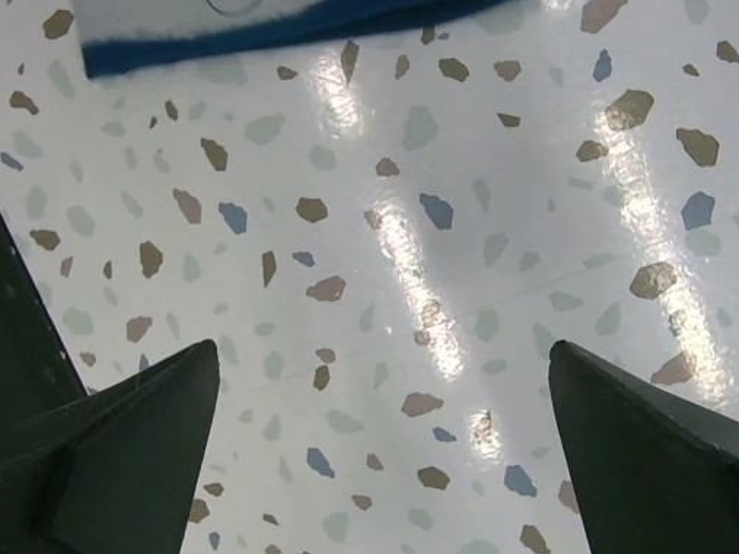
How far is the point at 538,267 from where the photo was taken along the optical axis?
25.1cm

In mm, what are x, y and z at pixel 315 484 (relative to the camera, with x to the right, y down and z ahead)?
(-29, 111, 305)

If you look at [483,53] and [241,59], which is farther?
[241,59]

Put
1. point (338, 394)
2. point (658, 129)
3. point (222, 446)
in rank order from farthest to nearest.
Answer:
point (222, 446) > point (338, 394) > point (658, 129)

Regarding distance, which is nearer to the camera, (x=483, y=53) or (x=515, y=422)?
(x=483, y=53)

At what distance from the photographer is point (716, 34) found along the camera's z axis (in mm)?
215

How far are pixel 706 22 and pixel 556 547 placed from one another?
0.239 m

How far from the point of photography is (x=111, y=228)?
0.313 metres

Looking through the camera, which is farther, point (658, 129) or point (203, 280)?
point (203, 280)

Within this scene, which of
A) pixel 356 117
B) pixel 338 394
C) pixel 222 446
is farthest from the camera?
pixel 222 446

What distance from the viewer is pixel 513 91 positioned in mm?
241

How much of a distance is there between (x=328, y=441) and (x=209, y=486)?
3.25 inches

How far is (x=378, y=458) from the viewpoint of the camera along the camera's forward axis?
29.1cm

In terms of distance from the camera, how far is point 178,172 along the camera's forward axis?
0.295 meters

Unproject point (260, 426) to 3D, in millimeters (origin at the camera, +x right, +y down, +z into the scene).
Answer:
(-59, 80, 308)

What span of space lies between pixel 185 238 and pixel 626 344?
22.0cm

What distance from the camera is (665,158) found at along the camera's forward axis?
0.748ft

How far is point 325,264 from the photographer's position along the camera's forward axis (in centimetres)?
28.0

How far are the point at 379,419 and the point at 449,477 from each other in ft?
0.148

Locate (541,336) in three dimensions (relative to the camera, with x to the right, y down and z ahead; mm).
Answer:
(77, 27, 255)

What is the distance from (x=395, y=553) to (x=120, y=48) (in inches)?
11.62

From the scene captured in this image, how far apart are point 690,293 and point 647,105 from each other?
7.9 cm

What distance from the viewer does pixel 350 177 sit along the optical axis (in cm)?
26.9
